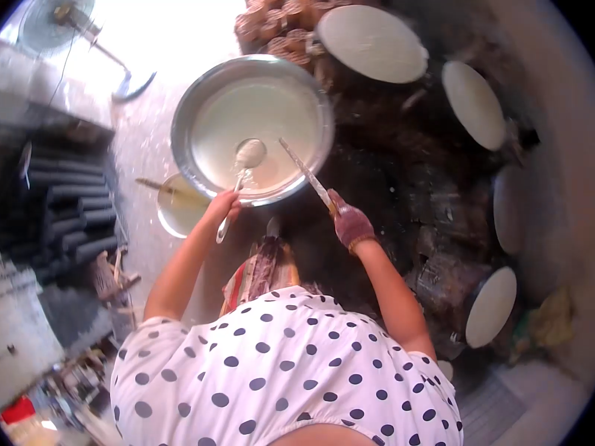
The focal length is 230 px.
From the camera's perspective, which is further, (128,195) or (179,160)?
(128,195)

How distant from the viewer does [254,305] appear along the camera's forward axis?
1.037 feet

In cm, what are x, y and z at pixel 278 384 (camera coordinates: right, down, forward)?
(-1.8, 16.7, 19.2)

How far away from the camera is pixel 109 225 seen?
126.0 cm

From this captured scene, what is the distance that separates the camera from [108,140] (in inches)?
48.89

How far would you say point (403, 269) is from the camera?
1376 millimetres

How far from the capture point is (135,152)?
130.6 centimetres

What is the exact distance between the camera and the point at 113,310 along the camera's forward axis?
119.2 centimetres

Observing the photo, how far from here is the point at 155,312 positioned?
1.084 feet

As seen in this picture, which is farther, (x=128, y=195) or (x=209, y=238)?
(x=128, y=195)

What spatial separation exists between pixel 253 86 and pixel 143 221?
1244 millimetres

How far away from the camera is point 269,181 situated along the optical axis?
2.663 feet

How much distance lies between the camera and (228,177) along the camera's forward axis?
33.21 inches

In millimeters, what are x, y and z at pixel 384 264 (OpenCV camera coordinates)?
(180, 85, 439)

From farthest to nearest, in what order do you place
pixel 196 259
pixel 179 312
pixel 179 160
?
pixel 179 160
pixel 196 259
pixel 179 312

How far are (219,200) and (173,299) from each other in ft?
0.815

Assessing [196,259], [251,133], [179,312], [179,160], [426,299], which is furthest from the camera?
[426,299]

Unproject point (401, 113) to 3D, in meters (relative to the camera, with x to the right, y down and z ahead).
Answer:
(0.517, -0.540, 0.948)

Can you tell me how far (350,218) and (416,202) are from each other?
0.979 m

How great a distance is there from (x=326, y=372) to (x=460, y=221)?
97.9cm

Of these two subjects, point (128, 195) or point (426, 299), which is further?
point (128, 195)

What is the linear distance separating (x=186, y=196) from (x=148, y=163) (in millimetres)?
845

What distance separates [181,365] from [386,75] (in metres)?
0.849
